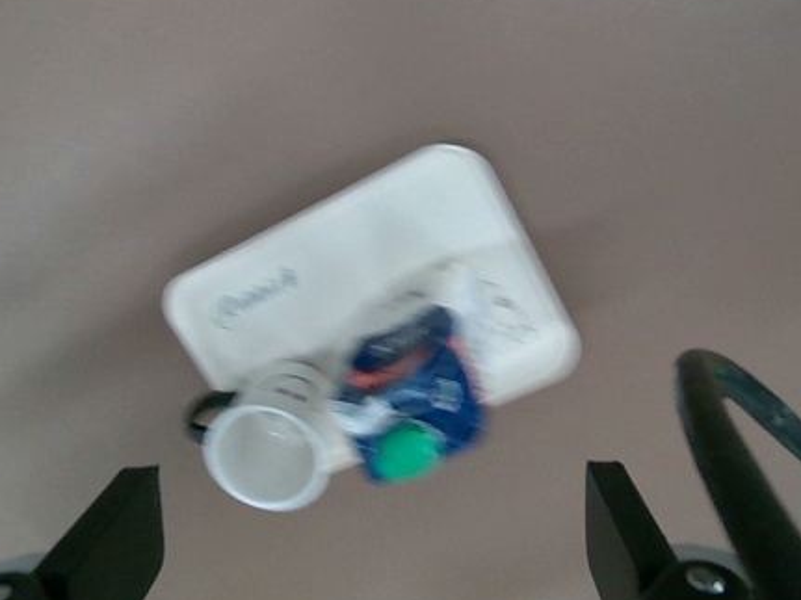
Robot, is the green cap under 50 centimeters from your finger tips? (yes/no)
Yes.
